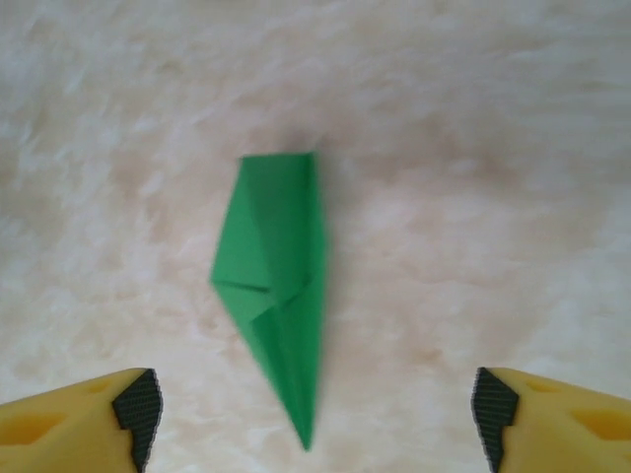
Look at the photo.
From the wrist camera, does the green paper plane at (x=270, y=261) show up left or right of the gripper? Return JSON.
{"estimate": "left"}
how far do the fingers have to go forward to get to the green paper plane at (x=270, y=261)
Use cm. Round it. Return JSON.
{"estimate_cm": 15}
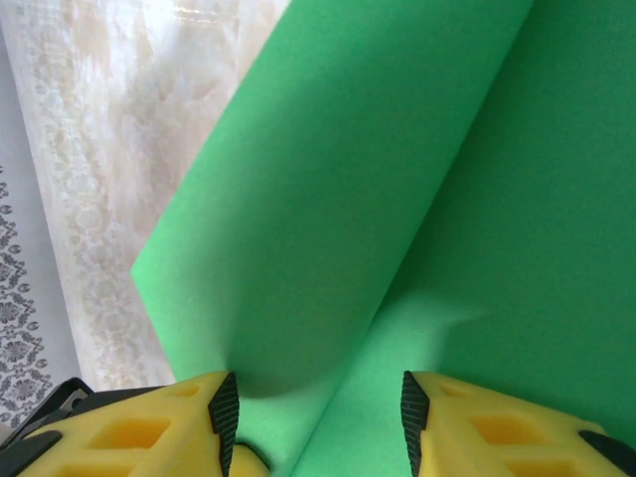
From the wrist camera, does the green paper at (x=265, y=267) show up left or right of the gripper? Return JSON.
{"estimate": "left"}
